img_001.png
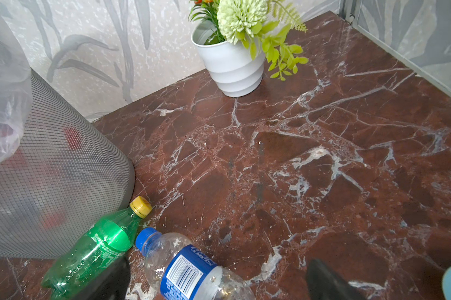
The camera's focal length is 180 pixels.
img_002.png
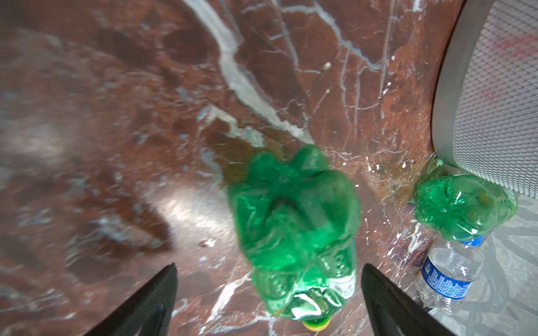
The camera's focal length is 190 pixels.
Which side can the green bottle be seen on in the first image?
left
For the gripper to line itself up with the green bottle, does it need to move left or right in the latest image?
right
